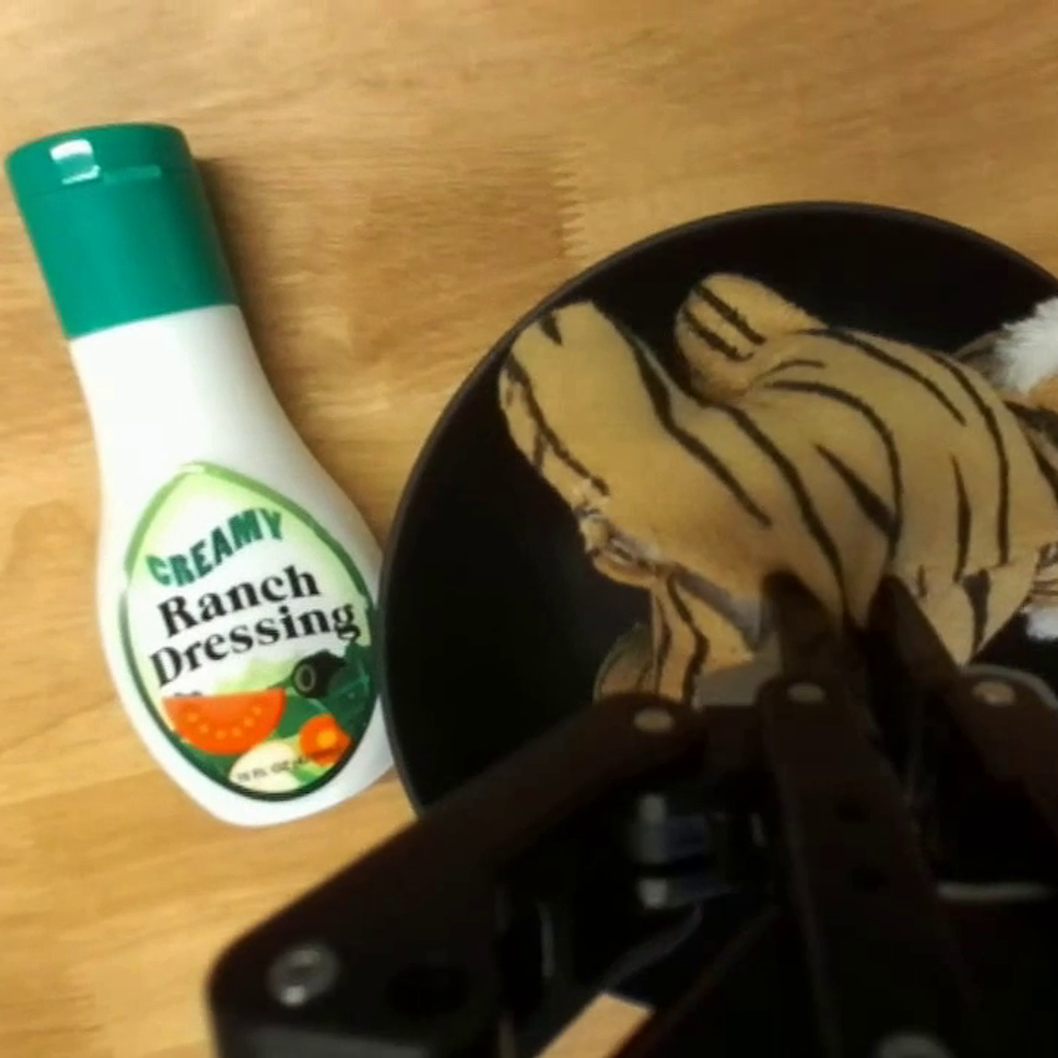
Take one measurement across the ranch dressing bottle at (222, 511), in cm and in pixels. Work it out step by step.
Physical size ≈ 14.5 cm
Edges: (144, 123), (286, 822)
Size in pixels = √((286 − 144)² + (822 − 123)²) = 713 px
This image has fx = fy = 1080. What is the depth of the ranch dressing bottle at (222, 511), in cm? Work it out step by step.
Depth = focal length × physical size ÷ size in pixels = 1080 × 14.5 ÷ 713 = 22.0 cm
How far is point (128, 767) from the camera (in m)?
0.269
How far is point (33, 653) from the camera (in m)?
0.261
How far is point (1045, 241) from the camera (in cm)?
27.4
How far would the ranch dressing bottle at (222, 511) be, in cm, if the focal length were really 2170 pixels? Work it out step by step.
Depth = focal length × physical size ÷ size in pixels = 2170 × 14.5 ÷ 713 = 44.1 cm
